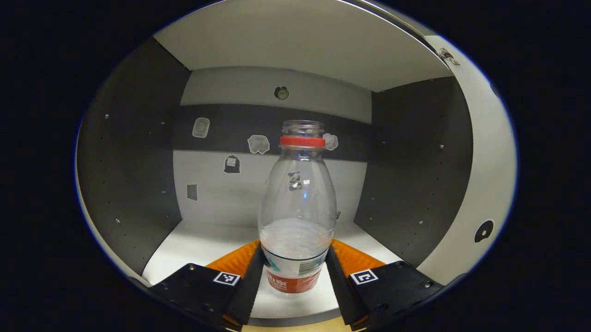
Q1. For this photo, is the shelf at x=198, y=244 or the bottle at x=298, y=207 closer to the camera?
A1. Closer: the bottle

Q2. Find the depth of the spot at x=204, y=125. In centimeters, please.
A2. Estimated at 26.8 cm.

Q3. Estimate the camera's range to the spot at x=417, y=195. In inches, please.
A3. Close to 8.3 in.

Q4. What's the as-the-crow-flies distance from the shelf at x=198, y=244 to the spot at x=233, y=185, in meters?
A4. About 0.183 m apart.

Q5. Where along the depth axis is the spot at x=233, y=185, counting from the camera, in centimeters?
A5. The camera is 31.6 cm from the spot at x=233, y=185.

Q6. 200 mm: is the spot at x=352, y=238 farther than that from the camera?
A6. Yes.

